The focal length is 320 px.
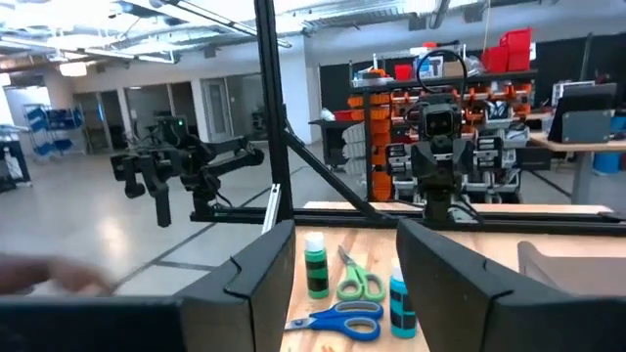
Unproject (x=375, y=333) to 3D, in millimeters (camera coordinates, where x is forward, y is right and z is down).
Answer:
(394, 76, 195)

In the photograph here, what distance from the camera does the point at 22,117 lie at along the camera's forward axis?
4.786 meters

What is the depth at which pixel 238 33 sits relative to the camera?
5.041 metres

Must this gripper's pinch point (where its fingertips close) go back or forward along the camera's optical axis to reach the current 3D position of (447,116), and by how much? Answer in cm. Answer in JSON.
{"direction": "forward", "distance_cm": 41.2}

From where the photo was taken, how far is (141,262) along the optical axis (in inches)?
95.48

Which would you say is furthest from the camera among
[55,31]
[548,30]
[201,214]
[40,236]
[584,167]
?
[55,31]

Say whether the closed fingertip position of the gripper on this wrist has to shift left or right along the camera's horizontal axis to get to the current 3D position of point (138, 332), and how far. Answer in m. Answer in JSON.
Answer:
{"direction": "left", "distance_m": 0.031}

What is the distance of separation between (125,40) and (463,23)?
504.1cm

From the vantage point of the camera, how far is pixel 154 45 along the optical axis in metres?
4.954

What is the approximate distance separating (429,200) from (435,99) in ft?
0.762

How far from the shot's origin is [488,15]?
13.864 ft

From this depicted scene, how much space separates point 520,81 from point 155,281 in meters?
2.741

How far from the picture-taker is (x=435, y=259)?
0.078 meters

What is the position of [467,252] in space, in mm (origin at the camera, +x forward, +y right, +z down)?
(78, 38, 18)

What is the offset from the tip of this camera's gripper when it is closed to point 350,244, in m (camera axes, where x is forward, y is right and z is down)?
(0.547, 0.065, 0.120)

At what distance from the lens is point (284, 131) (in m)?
0.733

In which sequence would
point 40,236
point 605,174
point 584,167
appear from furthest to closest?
point 605,174 > point 40,236 > point 584,167

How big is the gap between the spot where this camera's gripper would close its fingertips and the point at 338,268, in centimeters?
48.3

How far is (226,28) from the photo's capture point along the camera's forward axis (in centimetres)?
492.2

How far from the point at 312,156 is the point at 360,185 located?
90.24 inches

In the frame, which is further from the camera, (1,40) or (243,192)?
(1,40)

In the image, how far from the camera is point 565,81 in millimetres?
4106

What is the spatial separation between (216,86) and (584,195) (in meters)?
4.891

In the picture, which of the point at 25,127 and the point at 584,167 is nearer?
the point at 584,167

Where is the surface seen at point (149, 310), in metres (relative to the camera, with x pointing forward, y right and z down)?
(0.035, -0.018, 0.015)

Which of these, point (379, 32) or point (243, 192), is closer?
point (243, 192)

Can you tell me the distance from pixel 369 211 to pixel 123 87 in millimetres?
5661
